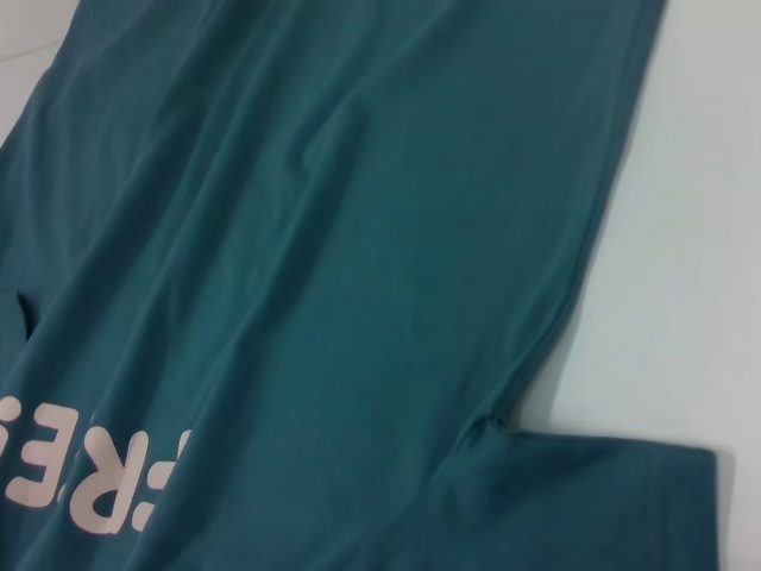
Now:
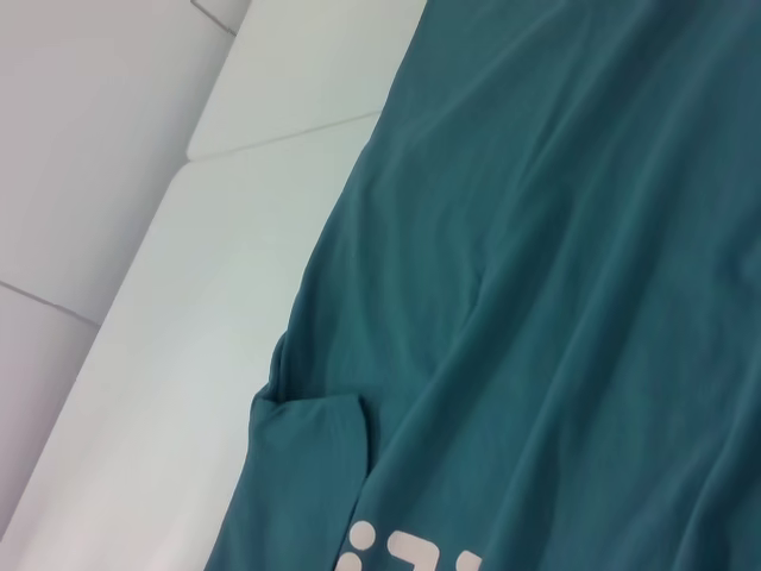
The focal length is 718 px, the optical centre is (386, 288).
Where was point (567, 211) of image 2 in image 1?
[197, 121]
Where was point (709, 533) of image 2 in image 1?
[258, 354]
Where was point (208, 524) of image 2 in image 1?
out of view
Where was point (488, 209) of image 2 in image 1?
[140, 123]
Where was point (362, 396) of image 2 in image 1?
[21, 294]
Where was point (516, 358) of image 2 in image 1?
[149, 246]
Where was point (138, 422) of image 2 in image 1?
out of view
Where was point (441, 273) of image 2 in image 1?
[100, 181]
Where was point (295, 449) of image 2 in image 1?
out of view
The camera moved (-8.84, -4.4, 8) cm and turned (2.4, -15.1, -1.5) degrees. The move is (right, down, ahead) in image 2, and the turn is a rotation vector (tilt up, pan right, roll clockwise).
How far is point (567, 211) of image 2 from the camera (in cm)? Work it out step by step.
Same point in image 1: (197, 121)
Lens distortion: small
Without the rotation = (197, 121) rotated by (-2.4, 15.1, 1.5) degrees = (395, 155)
Shift in x = 395 - 567 = -172 px
Pixels from centre = 395 - 386 = 9 px
Depth = (focal length × move right - pixels from centre × move ahead) / shift = (718 × (-8.84) - 9 × 8) / (-172) = (-6347.12 - 72) / (-172) = -6419.12 / (-172) = 37.3 cm
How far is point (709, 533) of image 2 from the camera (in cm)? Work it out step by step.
Same point in image 1: (258, 354)
Lens distortion: small
Without the rotation = (258, 354) rotated by (-2.4, 15.1, 1.5) degrees = (447, 383)
Shift in x = 447 - 709 = -262 px
Pixels from centre = 447 - 386 = 61 px
Depth = (focal length × move right - pixels from centre × move ahead) / shift = (718 × (-8.84) - 61 × 8) / (-262) = (-6347.12 - 488) / (-262) = -6835.12 / (-262) = 26.1 cm
